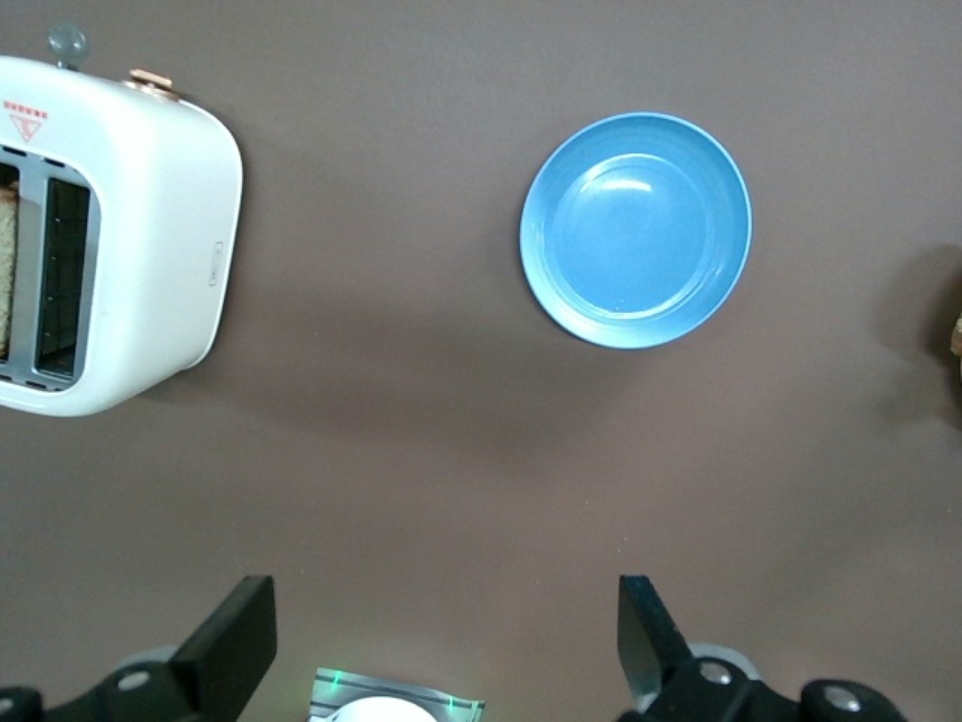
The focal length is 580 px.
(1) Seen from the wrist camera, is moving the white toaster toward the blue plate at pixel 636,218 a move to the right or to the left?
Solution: right
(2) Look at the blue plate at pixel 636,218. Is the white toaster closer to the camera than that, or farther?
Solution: closer
